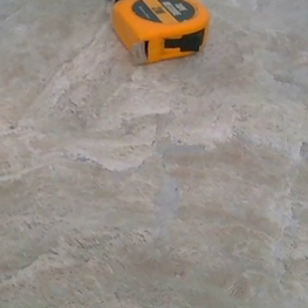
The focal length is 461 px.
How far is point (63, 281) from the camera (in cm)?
17.1
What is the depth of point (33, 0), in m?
0.35
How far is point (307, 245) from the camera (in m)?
0.18
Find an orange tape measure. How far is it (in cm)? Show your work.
Location: (159, 24)
Opposite edges: (111, 16), (205, 38)
Apparent size = √((205 − 111)² + (38 − 16)²) = 97 px
Actual size ≈ 6.3 cm
Depth = focal length × actual size / apparent size = 461 × 6.3 / 97 = 29.9 cm
